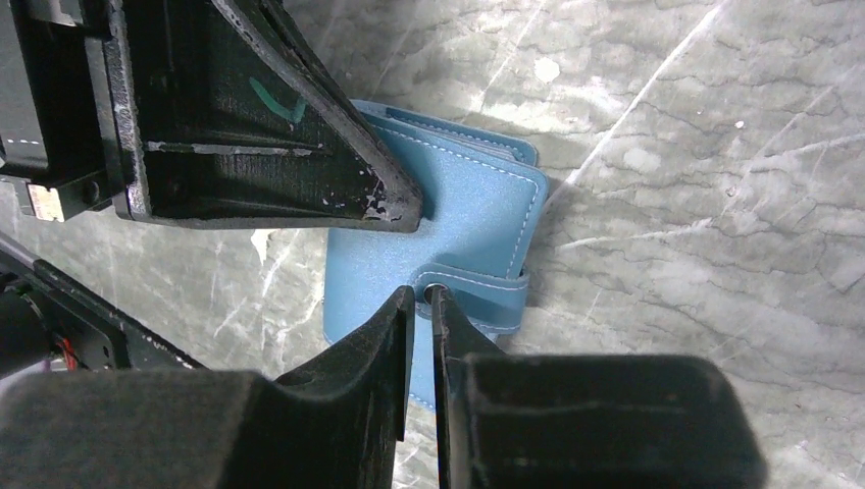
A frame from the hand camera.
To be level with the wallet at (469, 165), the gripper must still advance 27mm.
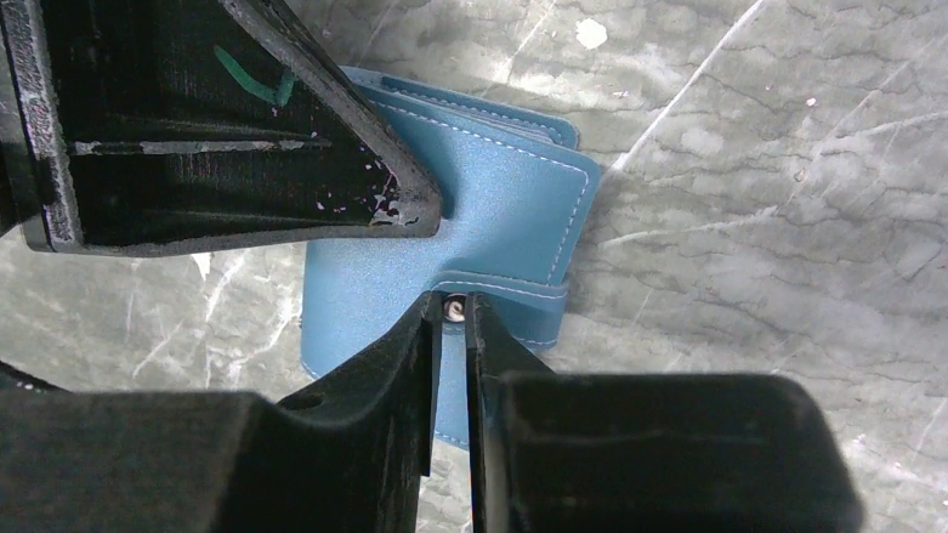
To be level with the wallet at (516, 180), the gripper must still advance 17mm.
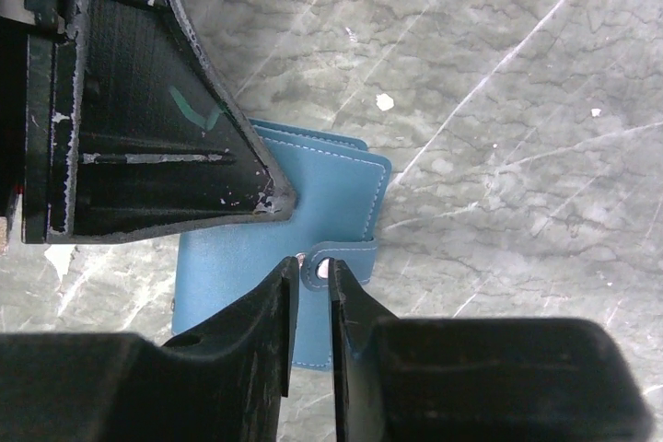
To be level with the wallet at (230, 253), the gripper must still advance 15mm.
